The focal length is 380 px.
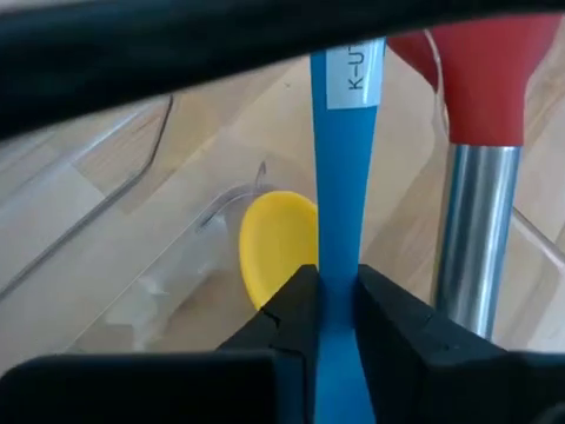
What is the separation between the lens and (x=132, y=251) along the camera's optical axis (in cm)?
15.8

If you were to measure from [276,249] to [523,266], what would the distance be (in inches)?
5.79

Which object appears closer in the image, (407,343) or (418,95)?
(407,343)

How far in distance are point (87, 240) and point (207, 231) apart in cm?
4.7

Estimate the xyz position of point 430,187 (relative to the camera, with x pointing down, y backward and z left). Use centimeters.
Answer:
(-1.3, -19.9, -7.9)

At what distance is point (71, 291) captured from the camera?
15.0cm

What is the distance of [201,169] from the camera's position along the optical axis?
0.17 meters

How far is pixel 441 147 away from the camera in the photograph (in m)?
0.21

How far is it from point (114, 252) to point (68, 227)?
0.02 meters

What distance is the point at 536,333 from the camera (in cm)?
19.8

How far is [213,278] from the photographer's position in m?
0.16

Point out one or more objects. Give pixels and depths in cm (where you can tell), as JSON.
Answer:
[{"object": "blue utensil", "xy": [343, 177], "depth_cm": 9.2}, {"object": "red slotted spoon", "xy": [478, 71]}, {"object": "yellow spoon", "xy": [276, 242], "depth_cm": 15.4}]

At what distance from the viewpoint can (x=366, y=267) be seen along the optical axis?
0.330 feet

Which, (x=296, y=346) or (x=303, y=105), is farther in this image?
(x=303, y=105)

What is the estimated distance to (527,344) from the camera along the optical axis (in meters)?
0.20

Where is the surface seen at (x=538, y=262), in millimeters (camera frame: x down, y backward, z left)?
(29, -208, -146)

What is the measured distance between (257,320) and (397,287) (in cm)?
3.4

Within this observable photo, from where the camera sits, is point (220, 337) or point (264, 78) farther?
point (264, 78)
